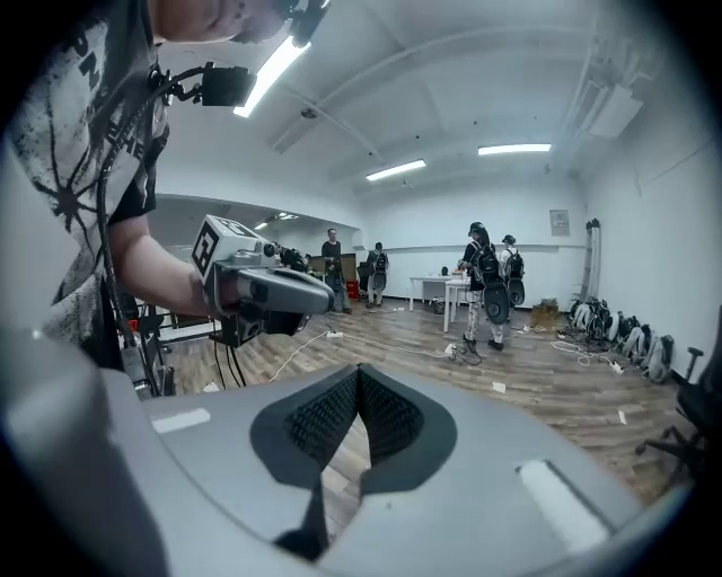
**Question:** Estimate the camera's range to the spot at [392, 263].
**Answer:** 472.4 cm

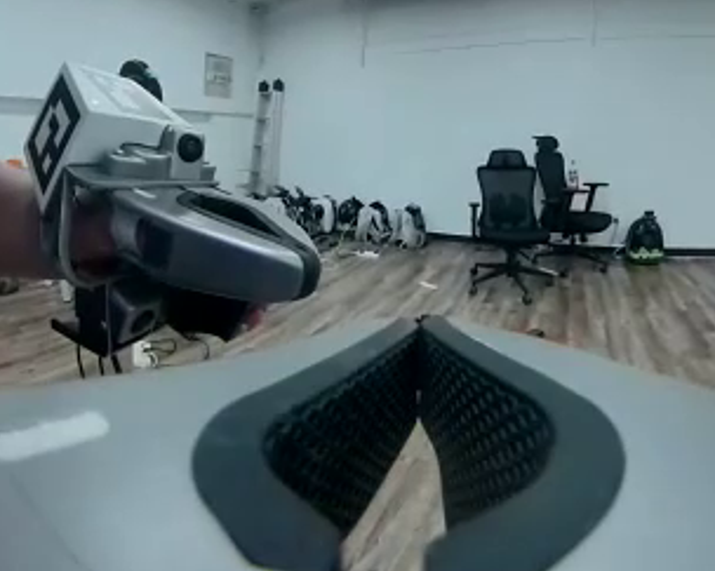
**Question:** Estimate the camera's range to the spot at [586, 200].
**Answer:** 278.0 cm

